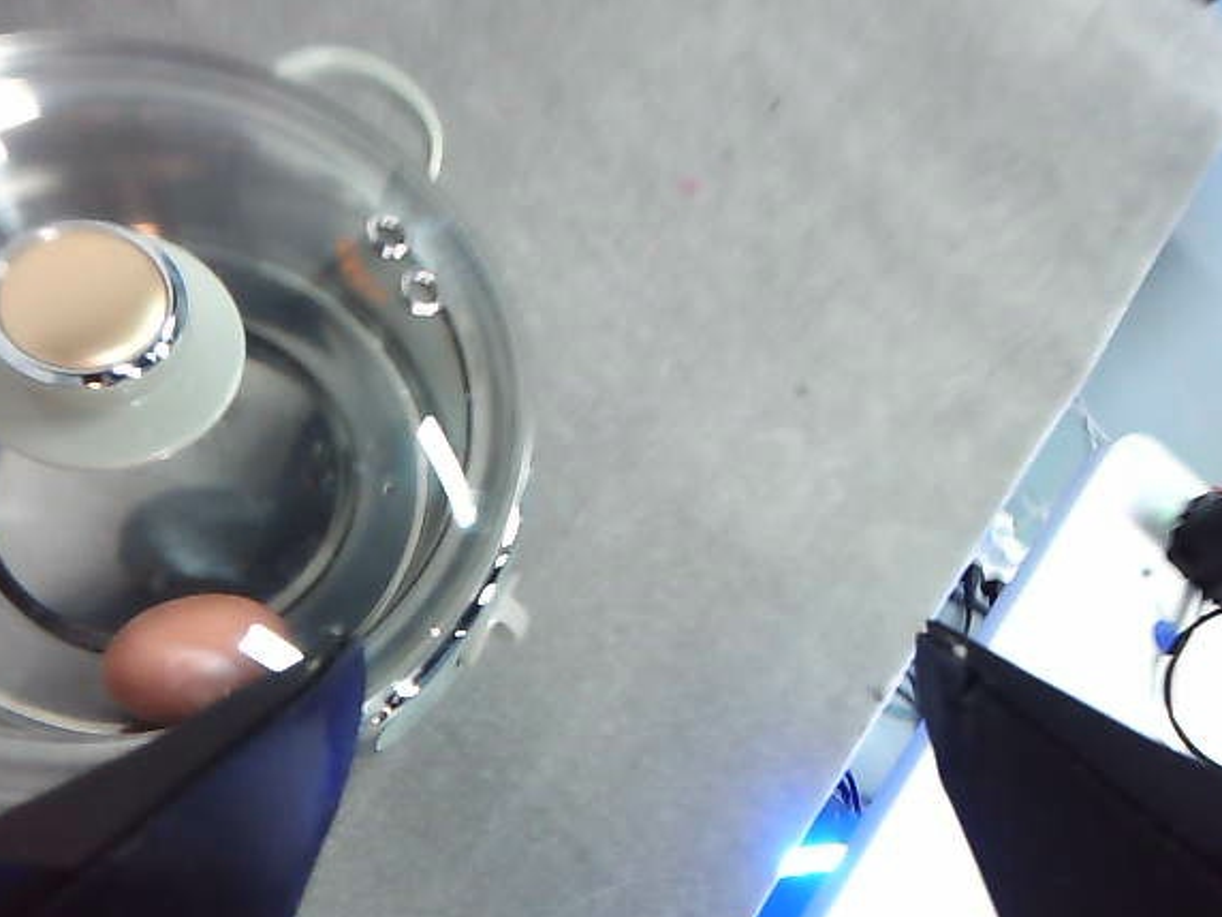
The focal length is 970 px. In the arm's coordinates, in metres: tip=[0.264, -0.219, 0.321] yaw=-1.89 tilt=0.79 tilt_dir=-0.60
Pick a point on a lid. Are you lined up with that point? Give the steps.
Lid: pixel (263, 379)
Going straight down, the gripper lands at: (451, 799)
Error right in the image ≈ -0.093 m
Error up in the image ≈ 0.169 m
Image right, in the arm's axes = (cos(yaw), sin(yaw)) = (cos(-1.89), sin(-1.89)) = (-0.314, -0.949)
Image up, in the arm's axes = (-sin(yaw), cos(yaw)) = (0.949, -0.314)
Move = error right × image right + error up × image up = -0.093 × (-0.314, -0.949) + 0.169 × (0.949, -0.314) = (0.190, 0.035) m
New position = tip + move = (0.264, -0.219) + (0.190, 0.035) = (0.454, -0.184) m
Distance to move = √(0.190² + 0.035²) = 0.193 m
Lined up (within 0.02 m)? 0.193 ≥ 0.02, so no
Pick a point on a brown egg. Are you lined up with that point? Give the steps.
Brown egg: pixel (182, 653)
Going straight down, the gripper lands at: (451, 799)
Error right in the image ≈ -0.098 m
Error up in the image ≈ 0.041 m
Image right, in the arm's axes = (cos(yaw), sin(yaw)) = (cos(-1.89), sin(-1.89)) = (-0.314, -0.949)
Image up, in the arm's axes = (-sin(yaw), cos(yaw)) = (0.949, -0.314)
Move = error right × image right + error up × image up = -0.098 × (-0.314, -0.949) + 0.041 × (0.949, -0.314) = (0.070, 0.080) m
New position = tip + move = (0.264, -0.219) + (0.070, 0.080) = (0.334, -0.139) m
Distance to move = √(0.070² + 0.080²) = 0.106 m
Lined up (within 0.02 m)? 0.106 ≥ 0.02, so no
